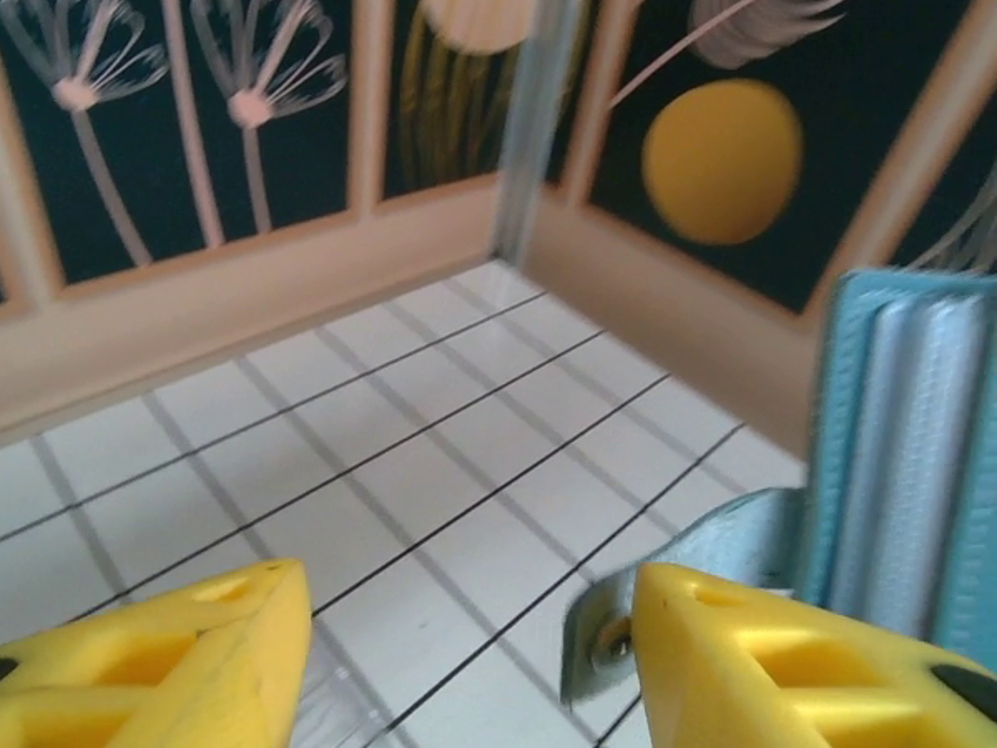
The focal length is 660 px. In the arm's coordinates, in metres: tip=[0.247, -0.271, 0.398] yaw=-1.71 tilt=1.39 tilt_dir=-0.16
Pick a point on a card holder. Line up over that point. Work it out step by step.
Card holder: at (914, 449)
Where the gripper would land: below the image
Gap right in the image ≈ 0.070 m
Gap up in the image ≈ 0.022 m
Image right, in the arm's axes = (cos(yaw), sin(yaw)) = (cos(-1.71), sin(-1.71)) = (-0.139, -0.990)
Image up, in the arm's axes = (-sin(yaw), cos(yaw)) = (0.990, -0.139)
Move = gap right × image right + gap up × image up = 0.070 × (-0.139, -0.990) + 0.022 × (0.990, -0.139) = (0.012, -0.072) m
New position = tip + move = (0.247, -0.271) + (0.012, -0.072) = (0.259, -0.343) m
Distance to move = √(0.012² + (-0.072)²) = 0.073 m
Lined up before the move (within 0.02 m)? 0.073 ≥ 0.02, so no
